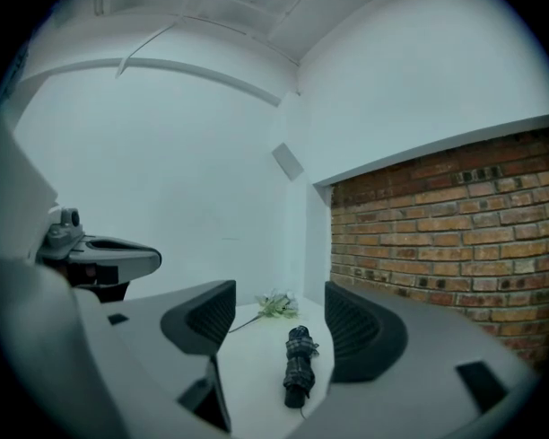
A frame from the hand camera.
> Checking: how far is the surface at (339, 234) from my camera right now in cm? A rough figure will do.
76
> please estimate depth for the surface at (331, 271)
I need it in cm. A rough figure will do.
77
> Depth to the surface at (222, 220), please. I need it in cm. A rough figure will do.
66
